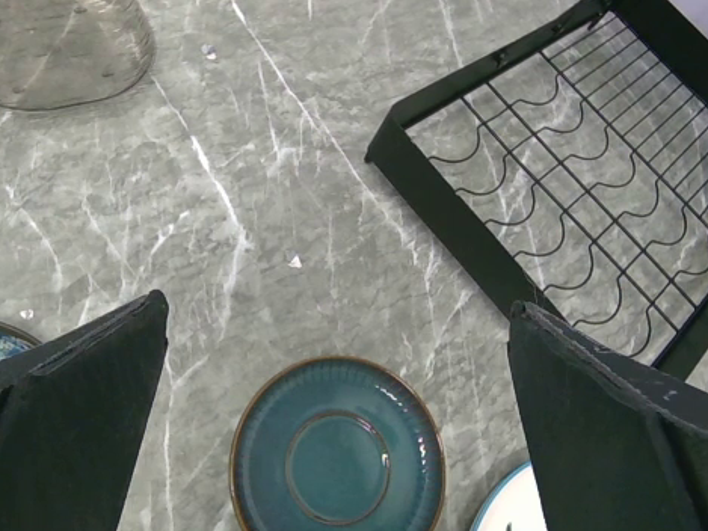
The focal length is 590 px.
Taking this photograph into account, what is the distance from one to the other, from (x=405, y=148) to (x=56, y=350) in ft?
1.154

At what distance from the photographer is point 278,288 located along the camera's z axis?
0.426 m

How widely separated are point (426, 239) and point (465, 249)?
48 mm

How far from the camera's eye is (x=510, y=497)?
0.403 metres

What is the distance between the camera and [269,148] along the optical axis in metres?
0.471

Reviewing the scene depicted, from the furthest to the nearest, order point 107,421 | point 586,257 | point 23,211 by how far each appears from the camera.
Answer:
point 586,257
point 23,211
point 107,421

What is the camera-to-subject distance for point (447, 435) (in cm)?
42.1

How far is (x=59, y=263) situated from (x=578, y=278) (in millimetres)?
409

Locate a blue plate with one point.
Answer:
[337, 469]

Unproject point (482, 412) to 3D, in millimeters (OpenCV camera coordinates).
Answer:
(94, 107, 435)

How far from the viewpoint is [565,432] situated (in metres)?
0.109

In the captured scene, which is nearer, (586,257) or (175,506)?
(175,506)

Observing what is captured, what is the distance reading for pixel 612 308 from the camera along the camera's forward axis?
51.1 cm

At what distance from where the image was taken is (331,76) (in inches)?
20.46

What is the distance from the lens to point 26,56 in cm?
43.7

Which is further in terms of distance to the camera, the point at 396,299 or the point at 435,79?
the point at 435,79

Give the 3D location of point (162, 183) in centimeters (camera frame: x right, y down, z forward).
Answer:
(-14.0, -6.0, 43.0)

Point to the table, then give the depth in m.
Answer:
(257, 148), 0.467 m

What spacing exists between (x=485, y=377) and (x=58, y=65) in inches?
15.77
